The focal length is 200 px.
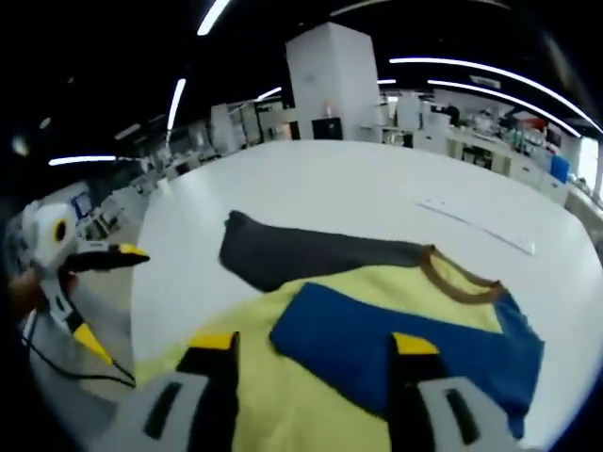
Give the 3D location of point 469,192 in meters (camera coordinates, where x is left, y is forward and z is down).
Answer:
(-0.425, 0.391, -0.132)

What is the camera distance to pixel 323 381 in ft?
0.475

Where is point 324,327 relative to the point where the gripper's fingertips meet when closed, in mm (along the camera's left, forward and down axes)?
(-3, 58, 30)

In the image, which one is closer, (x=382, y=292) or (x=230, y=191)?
(x=382, y=292)

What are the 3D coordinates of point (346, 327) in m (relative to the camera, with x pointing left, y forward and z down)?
(-0.036, 0.182, 0.084)

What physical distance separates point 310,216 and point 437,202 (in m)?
0.281

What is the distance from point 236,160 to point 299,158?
21.66 inches

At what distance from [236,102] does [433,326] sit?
5.955 meters

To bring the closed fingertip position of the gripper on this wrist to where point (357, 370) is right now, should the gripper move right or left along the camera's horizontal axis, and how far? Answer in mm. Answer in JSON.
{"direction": "right", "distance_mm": 30}

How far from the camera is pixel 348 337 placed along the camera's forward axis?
0.568 feet

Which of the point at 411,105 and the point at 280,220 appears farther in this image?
the point at 411,105

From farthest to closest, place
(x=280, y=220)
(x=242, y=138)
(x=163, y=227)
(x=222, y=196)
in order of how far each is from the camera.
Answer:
(x=242, y=138)
(x=222, y=196)
(x=163, y=227)
(x=280, y=220)

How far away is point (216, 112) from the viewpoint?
400.5cm

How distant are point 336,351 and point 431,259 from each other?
176 mm

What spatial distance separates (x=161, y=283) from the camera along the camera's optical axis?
28.1 centimetres

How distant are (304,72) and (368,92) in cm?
102.8

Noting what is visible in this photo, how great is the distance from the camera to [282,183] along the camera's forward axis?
0.581m

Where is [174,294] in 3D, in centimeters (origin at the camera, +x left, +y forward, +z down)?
(21.7, 25.7, 8.4)

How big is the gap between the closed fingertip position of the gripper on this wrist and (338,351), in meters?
0.060

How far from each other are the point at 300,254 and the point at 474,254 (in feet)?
0.899

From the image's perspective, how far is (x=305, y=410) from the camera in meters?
0.124

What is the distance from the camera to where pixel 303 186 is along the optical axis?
0.521 meters

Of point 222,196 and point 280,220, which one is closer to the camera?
point 280,220

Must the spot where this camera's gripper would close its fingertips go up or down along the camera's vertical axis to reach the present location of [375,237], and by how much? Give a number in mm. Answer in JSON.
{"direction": "up", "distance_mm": 62}

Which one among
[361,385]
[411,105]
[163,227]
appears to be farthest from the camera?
[411,105]

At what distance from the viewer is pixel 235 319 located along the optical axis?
211 mm

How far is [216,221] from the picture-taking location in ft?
1.443
